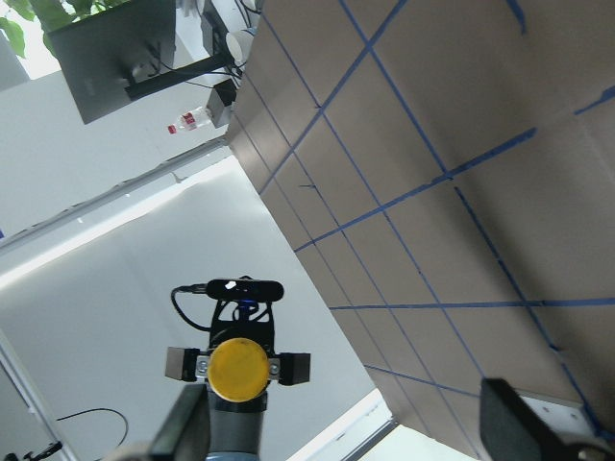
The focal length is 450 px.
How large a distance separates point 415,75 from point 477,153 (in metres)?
0.145

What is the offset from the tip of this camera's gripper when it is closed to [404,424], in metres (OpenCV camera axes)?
(0.316, 0.613, 1.387)

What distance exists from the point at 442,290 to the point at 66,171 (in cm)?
237.7

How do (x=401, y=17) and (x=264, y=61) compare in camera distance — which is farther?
(x=264, y=61)

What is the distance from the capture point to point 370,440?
1.703 meters

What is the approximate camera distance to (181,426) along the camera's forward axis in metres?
0.118

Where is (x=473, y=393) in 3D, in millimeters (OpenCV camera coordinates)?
(371, 369, 1011)

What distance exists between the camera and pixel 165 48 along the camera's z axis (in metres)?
1.519

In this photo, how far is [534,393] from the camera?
0.815 metres

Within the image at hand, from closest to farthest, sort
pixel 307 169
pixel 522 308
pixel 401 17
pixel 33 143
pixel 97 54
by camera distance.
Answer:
pixel 401 17 → pixel 522 308 → pixel 307 169 → pixel 97 54 → pixel 33 143

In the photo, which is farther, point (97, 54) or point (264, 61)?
point (97, 54)

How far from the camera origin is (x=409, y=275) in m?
0.979

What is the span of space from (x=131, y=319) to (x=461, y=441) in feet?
5.675

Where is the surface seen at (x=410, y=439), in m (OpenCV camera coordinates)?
(0.357, 0.737, 1.574)

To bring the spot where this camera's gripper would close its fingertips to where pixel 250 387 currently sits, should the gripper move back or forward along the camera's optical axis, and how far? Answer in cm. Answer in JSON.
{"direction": "forward", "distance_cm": 17.0}

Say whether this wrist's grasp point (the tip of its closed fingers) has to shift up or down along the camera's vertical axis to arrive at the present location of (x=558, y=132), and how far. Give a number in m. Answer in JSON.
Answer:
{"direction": "up", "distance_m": 0.171}

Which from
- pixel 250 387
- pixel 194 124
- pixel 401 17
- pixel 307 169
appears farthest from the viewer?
pixel 194 124

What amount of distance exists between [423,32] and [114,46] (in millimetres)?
1115

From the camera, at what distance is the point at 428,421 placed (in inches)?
53.08

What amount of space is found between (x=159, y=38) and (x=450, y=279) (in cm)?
121.7

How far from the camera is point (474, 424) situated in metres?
1.085

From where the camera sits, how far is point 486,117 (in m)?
0.589

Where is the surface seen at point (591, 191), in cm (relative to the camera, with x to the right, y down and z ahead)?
(32.6, -4.5, 51.6)

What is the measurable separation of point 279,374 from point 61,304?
2.193m

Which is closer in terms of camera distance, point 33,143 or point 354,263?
point 354,263

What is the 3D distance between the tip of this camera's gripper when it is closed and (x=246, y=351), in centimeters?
19.0

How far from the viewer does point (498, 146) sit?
0.597 m
